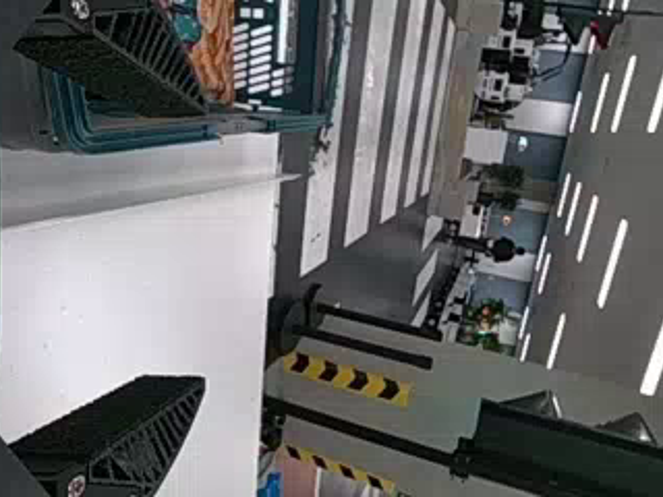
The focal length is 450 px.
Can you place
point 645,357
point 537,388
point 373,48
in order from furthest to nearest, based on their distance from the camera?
point 645,357 → point 373,48 → point 537,388

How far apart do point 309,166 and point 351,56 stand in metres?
0.798

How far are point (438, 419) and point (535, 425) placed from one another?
3.116ft

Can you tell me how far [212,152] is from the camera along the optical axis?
0.552 meters

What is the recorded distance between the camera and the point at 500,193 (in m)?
14.646

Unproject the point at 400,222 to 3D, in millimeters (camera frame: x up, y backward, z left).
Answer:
(302, -5168, -814)

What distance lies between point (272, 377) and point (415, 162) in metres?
3.312

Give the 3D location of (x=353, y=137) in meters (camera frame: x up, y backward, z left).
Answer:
(0.781, -3.157, -0.160)

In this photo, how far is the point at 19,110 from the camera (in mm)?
206

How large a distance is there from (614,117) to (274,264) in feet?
26.035

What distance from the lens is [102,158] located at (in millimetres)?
420

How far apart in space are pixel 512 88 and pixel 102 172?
9.979m

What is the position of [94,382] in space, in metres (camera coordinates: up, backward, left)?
(-0.132, -0.465, 0.232)

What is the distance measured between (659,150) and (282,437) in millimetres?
5199

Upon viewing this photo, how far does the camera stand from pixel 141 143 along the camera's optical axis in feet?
0.789

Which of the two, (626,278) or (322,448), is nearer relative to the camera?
(322,448)

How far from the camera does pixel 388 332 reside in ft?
11.068

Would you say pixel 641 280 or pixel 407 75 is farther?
pixel 641 280

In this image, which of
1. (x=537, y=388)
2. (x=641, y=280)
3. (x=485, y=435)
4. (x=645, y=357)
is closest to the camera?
(x=485, y=435)

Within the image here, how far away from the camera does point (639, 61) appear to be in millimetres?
6753

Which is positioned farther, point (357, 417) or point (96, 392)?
point (357, 417)

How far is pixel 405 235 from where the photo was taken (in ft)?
17.987

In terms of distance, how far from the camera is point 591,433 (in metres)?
1.575
